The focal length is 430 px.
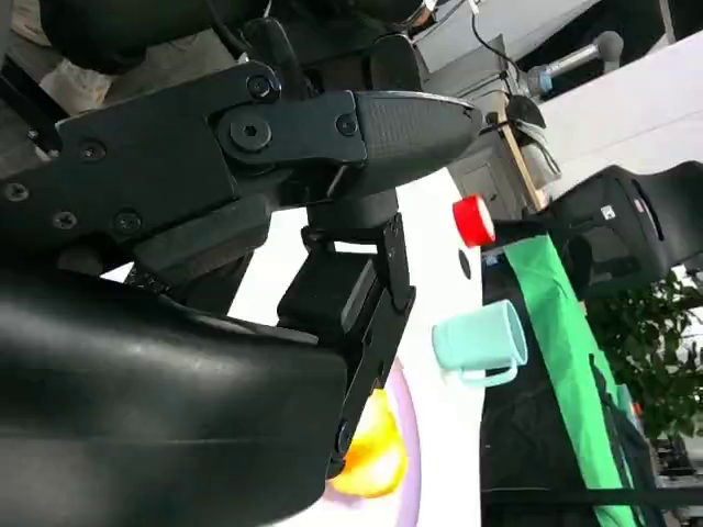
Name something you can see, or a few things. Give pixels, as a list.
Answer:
- cup (481, 340)

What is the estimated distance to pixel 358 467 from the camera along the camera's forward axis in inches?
10.25

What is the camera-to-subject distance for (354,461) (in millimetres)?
260
